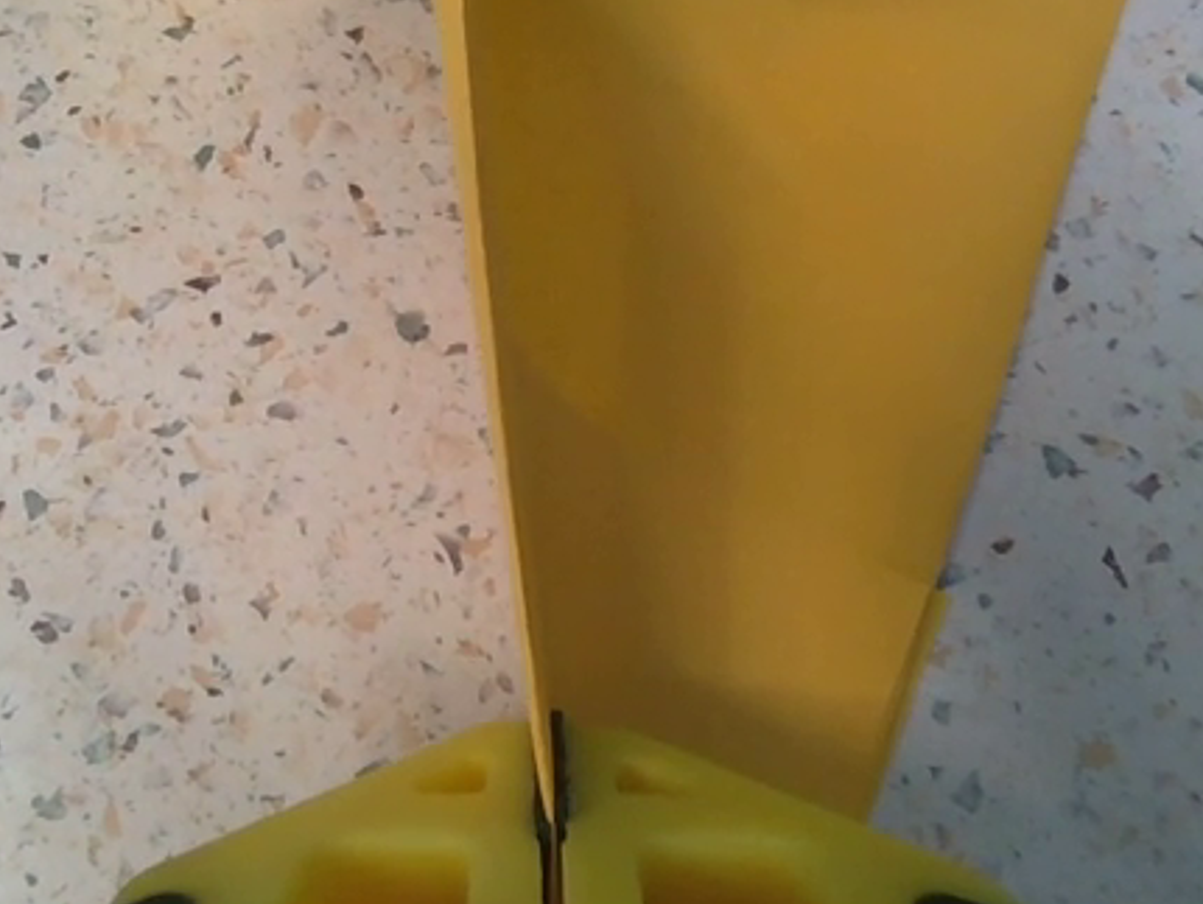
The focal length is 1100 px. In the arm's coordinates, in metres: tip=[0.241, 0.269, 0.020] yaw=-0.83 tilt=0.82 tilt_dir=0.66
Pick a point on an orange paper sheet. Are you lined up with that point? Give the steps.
Orange paper sheet: at (770, 90)
Spot straight below the gripper: (541, 782)
Offset right in the image ≈ 0.026 m
Offset up in the image ≈ 0.075 m
Image right, in the arm's axes = (cos(yaw), sin(yaw)) = (cos(-0.83), sin(-0.83)) = (0.675, -0.738)
Image up, in the arm's axes = (-sin(yaw), cos(yaw)) = (0.738, 0.675)
Move = offset right * image right + offset up * image up = 0.026 * (0.675, -0.738) + 0.075 * (0.738, 0.675) = (0.073, 0.031) m
New position = tip + move = (0.241, 0.269) + (0.073, 0.031) = (0.314, 0.300) m
Distance to move = sqrt(0.073^2 + 0.031^2) = 0.079 m
Lined up (within 0.02 m)? 0.079 >= 0.02, so no
